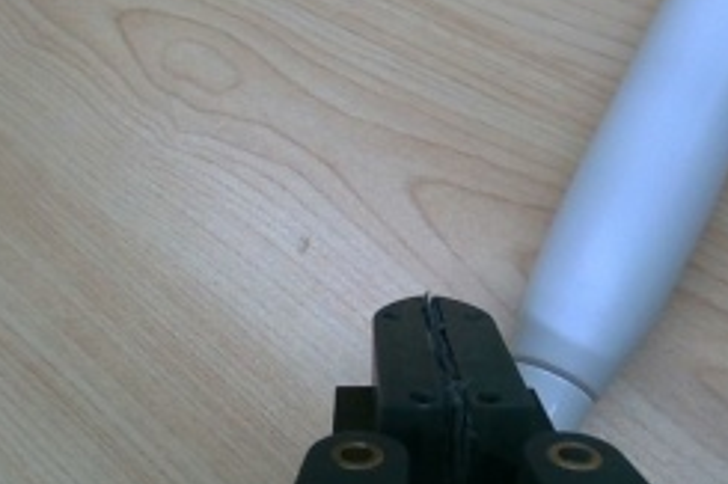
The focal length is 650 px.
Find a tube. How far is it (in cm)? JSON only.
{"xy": [664, 144], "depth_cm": 11.6}
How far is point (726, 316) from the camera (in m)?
0.12
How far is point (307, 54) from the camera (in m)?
0.16
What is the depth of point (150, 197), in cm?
15.0
